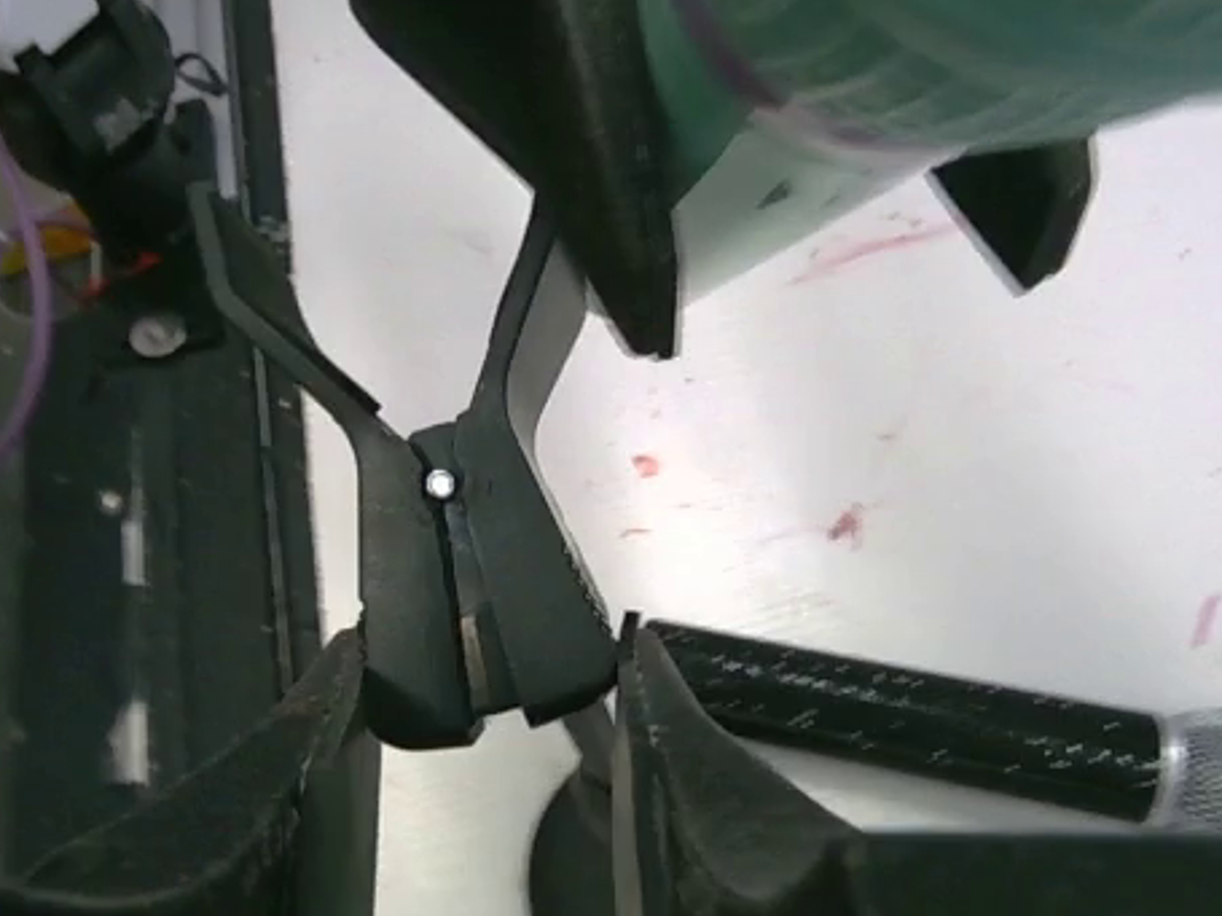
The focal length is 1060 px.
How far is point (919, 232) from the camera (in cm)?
52.3
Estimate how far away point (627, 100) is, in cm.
9.3
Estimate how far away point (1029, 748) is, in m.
0.36
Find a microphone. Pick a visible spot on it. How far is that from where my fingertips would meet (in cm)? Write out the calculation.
Where the fingertips would meet: pixel (503, 656), depth ≈ 14.9 cm
Microphone: pixel (1193, 772), depth ≈ 34.2 cm
Ahead = object depth − fingertip depth = 34.2 − 14.9 = 19.3 cm
Right of the fingertips ≈ 21.8 cm
Down from the fingertips ≈ 6.4 cm
Total distance = √(ahead² + right² + down²) = √(19.3² + 21.8² + 6.4²) = 29.8 cm
